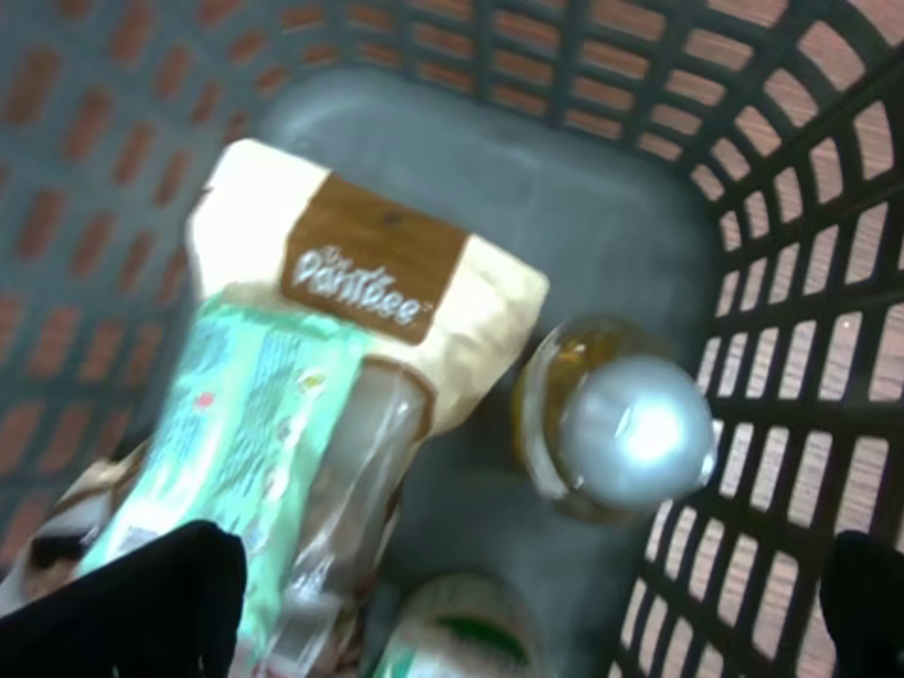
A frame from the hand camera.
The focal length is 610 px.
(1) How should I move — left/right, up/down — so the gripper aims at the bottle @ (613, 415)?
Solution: 1.9 centimetres to the right; 0.4 centimetres up
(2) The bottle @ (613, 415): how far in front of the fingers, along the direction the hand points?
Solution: 3.4 centimetres
